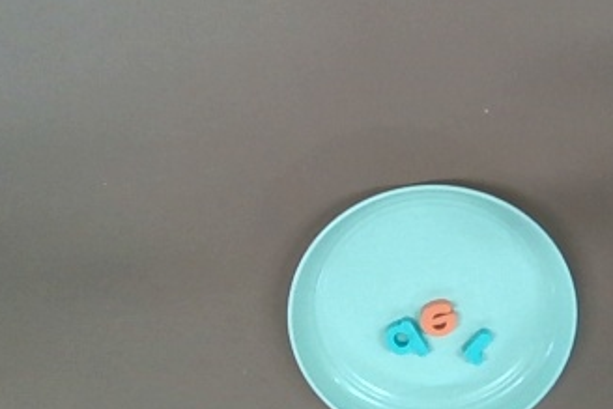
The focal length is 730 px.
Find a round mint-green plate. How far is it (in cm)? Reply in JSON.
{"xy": [408, 247], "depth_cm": 50.4}
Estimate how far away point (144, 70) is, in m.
0.48
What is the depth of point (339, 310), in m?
0.52
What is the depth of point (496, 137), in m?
0.48
